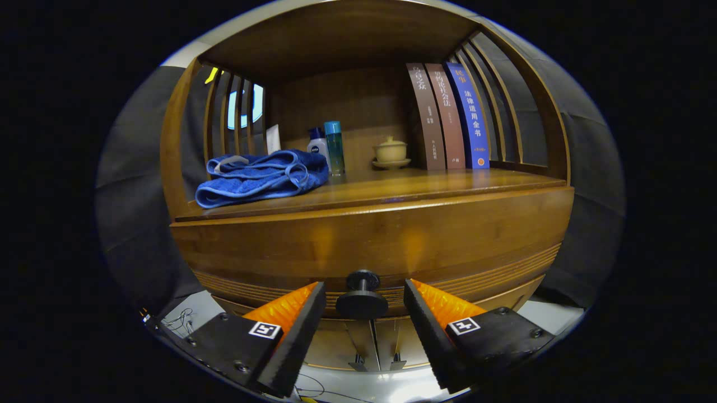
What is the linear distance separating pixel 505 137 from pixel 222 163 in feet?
1.527

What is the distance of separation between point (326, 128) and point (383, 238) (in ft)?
1.121

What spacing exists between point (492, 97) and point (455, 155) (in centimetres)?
17.1

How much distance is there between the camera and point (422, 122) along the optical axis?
0.933 ft

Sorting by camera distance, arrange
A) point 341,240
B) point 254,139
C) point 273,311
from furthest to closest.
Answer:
point 254,139 > point 341,240 > point 273,311

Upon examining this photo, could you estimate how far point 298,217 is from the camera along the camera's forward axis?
0.131 metres

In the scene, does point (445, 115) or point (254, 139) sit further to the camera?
point (254, 139)

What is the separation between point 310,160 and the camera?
0.845 feet

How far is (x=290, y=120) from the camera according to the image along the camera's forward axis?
0.434m

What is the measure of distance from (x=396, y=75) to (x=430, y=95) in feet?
0.745

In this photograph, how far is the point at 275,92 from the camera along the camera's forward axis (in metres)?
0.400

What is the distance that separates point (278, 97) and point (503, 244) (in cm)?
63.4

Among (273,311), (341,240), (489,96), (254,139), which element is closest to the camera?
(273,311)

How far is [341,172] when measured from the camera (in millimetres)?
409

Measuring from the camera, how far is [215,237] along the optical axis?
139 millimetres

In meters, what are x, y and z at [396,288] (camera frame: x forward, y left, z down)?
(0.139, -0.028, 0.077)

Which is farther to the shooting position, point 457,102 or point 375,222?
point 457,102

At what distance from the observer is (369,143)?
0.449 meters

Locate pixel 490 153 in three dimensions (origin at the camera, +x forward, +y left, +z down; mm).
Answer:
(279, -248, -124)

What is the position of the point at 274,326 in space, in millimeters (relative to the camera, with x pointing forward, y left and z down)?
(64, 44, 66)

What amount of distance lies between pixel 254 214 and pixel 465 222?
0.576 feet

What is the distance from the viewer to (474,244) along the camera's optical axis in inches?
4.96
